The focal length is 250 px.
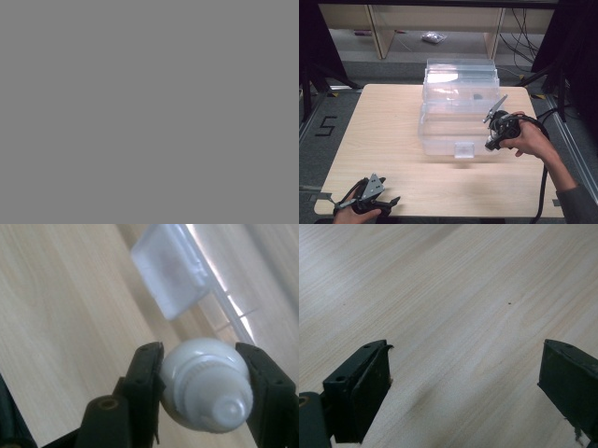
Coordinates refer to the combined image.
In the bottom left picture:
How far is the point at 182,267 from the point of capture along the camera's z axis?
181 millimetres

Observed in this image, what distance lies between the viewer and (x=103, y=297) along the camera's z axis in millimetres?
270

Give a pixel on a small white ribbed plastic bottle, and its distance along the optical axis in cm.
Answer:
(207, 382), 7.1 cm

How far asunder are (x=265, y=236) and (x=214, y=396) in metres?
0.254

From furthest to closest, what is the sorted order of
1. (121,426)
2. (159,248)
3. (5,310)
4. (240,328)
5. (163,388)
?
(5,310)
(240,328)
(159,248)
(163,388)
(121,426)

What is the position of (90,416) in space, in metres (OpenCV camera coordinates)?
(-0.015, 0.021, 0.066)

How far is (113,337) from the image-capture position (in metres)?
0.266

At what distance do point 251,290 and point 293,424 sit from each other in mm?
217

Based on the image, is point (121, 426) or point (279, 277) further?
point (279, 277)

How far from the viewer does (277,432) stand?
7.2cm

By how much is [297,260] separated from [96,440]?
28.3cm

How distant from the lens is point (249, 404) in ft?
0.224

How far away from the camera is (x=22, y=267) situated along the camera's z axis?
11.03 inches

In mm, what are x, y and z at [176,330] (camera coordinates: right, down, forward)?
(28, -5, 262)

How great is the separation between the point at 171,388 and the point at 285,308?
0.226 m

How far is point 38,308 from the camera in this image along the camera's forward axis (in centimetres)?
27.5

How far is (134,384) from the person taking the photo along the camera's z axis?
0.075 metres

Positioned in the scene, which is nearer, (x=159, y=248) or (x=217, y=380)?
(x=217, y=380)
